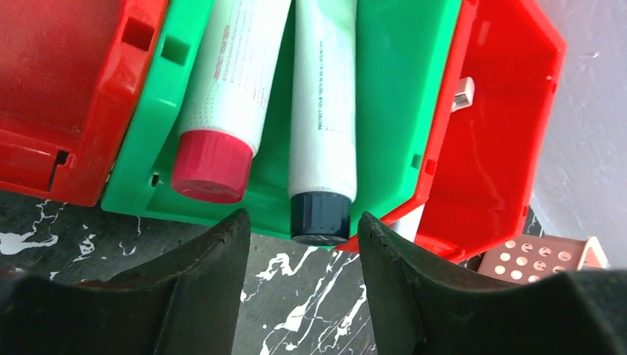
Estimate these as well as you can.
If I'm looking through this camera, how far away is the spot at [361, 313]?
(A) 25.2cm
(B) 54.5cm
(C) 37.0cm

(A)

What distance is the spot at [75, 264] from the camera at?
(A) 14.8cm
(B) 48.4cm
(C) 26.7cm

(A)

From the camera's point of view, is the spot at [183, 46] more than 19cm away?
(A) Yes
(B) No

(B)

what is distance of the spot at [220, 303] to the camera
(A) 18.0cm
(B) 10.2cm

(B)

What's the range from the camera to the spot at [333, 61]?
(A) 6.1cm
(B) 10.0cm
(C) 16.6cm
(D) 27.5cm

(C)

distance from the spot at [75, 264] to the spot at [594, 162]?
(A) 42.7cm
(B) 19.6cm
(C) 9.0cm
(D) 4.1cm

(A)

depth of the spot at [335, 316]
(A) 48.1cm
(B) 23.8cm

(B)

